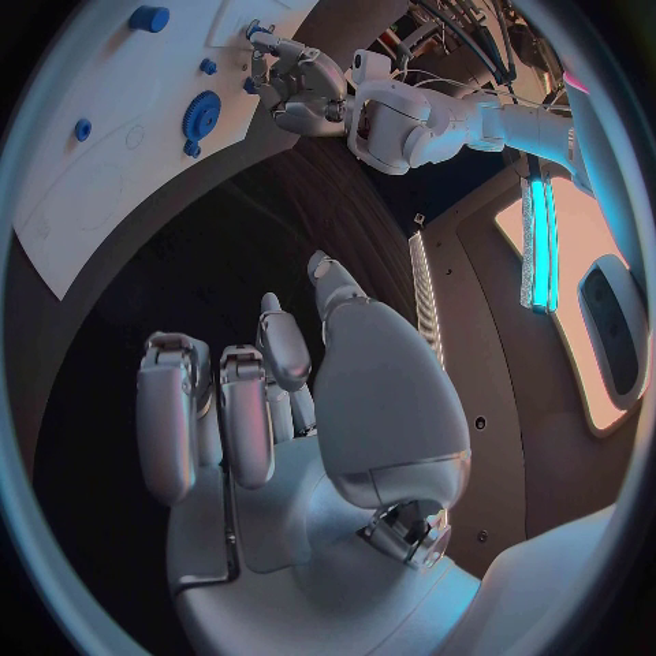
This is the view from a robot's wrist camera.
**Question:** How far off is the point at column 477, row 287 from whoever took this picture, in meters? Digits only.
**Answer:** 1.438

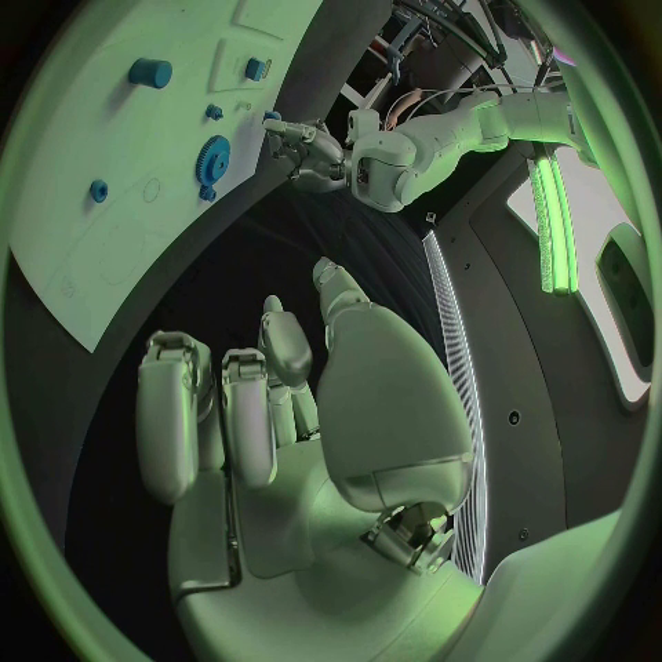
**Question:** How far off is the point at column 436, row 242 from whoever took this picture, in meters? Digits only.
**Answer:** 2.549

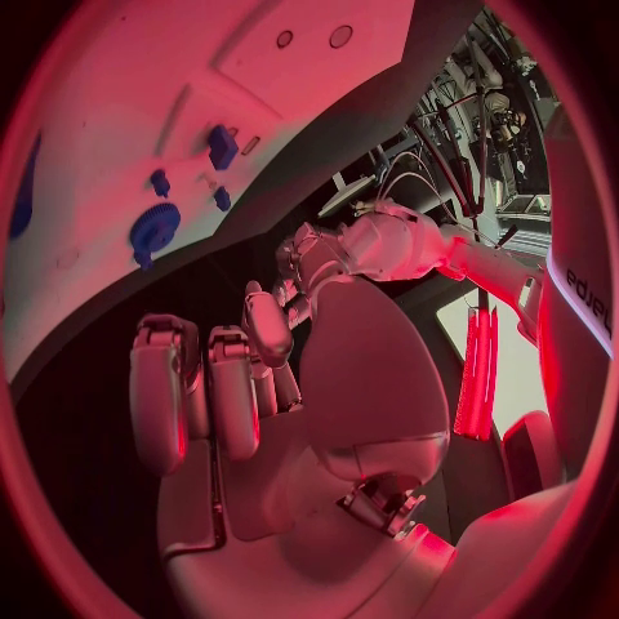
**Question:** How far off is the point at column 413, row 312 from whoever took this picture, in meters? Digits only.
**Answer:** 2.378

